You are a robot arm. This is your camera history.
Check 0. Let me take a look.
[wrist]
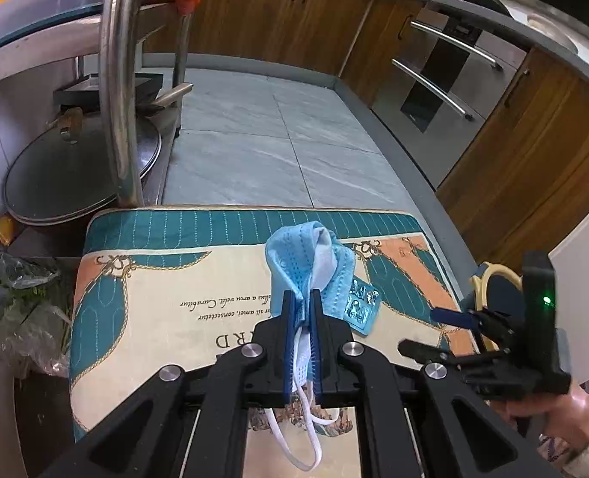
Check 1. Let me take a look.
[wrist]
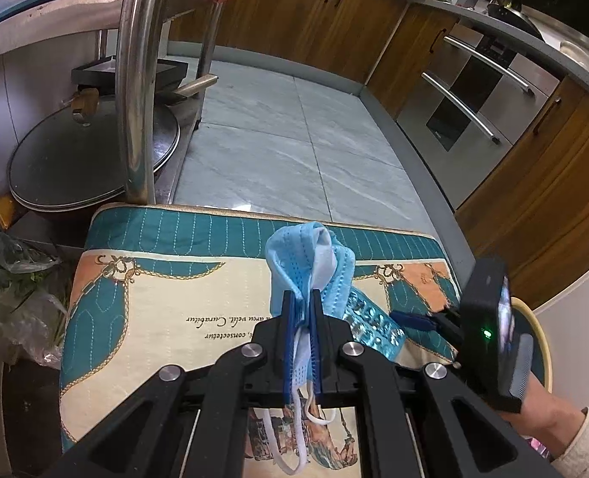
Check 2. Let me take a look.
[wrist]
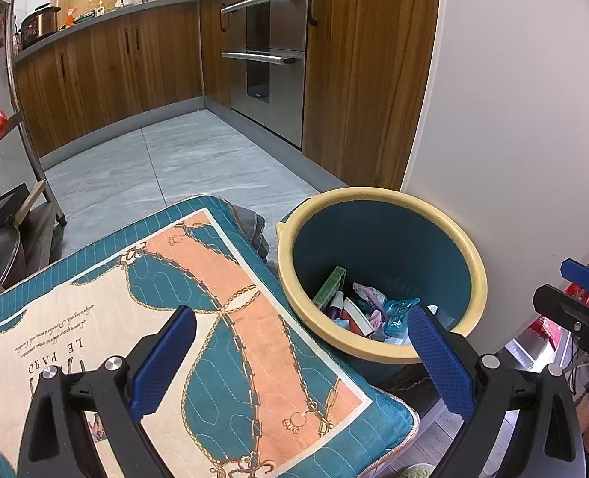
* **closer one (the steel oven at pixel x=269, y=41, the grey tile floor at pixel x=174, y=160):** steel oven
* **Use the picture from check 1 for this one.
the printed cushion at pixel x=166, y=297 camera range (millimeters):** 221
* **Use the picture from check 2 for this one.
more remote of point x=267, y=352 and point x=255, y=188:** point x=255, y=188
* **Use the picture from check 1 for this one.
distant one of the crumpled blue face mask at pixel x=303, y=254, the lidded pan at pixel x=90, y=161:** lidded pan
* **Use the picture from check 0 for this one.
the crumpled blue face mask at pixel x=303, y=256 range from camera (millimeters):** 121
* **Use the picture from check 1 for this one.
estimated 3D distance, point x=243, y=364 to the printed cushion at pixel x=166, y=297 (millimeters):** 183
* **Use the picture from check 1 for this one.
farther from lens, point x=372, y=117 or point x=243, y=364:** point x=372, y=117
